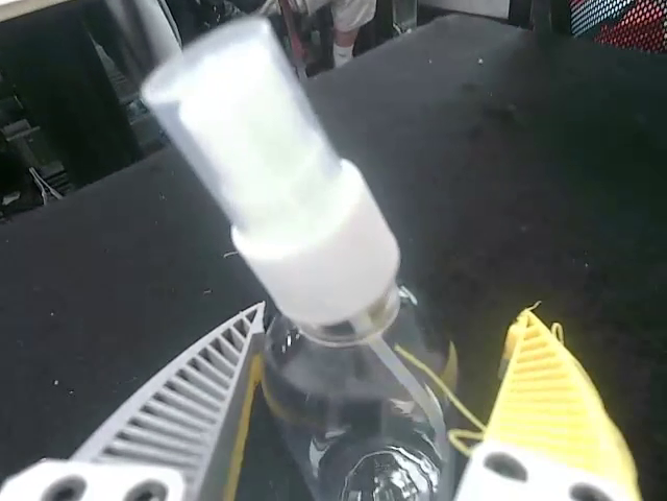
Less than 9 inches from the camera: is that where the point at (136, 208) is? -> no
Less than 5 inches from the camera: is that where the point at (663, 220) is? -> no
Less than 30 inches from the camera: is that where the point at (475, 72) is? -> yes
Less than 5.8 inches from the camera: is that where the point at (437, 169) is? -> no
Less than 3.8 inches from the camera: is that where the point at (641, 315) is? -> no
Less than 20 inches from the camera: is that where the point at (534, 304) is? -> yes
